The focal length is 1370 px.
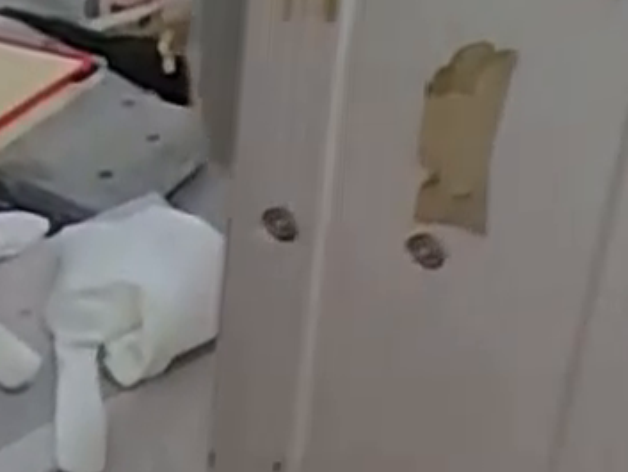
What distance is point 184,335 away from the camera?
1.886 feet

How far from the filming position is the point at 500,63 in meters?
0.266

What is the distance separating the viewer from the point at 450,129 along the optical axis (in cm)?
27.5

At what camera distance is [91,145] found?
794mm

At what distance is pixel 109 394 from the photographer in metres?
0.569

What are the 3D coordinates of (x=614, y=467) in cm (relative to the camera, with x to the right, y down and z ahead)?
(6.5, 5.1, 31.4)

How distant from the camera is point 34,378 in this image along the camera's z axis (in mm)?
557

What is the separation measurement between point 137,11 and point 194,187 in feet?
4.213

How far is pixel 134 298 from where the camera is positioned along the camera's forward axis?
0.572m

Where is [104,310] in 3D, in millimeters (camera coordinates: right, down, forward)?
(-88, 31, 568)

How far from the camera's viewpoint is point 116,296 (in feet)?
1.869

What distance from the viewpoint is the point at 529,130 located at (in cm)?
29.5

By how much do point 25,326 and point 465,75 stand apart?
0.342 m

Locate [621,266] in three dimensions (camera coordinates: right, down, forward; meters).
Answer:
(0.058, 0.006, 0.275)
